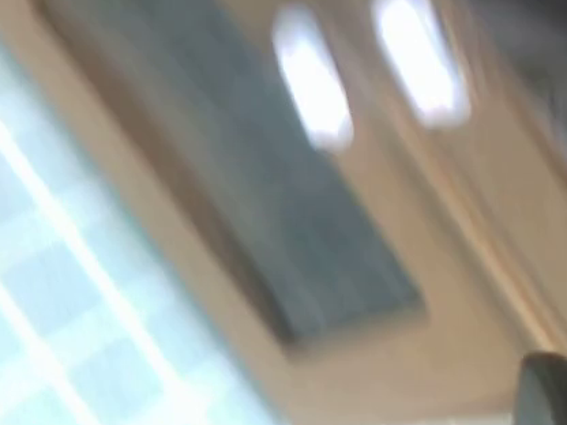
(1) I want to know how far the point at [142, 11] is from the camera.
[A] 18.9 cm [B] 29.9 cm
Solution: [B] 29.9 cm
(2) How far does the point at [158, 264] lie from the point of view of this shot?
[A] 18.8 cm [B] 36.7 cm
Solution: [B] 36.7 cm
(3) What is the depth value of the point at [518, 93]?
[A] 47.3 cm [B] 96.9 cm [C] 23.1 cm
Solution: [C] 23.1 cm
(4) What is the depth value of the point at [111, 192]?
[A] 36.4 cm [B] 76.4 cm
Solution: [A] 36.4 cm
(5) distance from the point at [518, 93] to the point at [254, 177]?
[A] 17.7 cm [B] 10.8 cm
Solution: [B] 10.8 cm
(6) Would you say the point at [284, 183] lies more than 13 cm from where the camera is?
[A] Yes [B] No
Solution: [A] Yes
